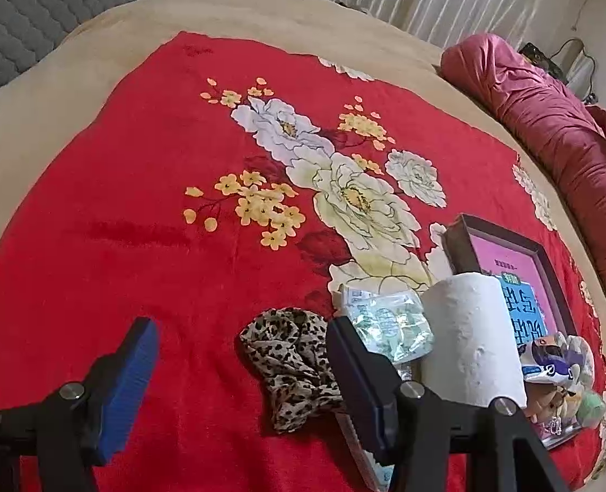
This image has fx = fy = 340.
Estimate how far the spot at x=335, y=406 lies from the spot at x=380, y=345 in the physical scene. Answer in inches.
~2.5 inches
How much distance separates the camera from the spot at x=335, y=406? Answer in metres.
~0.196 metres
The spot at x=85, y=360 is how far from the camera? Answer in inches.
~7.1 inches
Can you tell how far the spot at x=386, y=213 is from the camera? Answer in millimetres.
~405 millimetres
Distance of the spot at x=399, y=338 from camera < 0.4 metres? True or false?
True
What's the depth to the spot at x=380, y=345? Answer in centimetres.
~24.3 centimetres
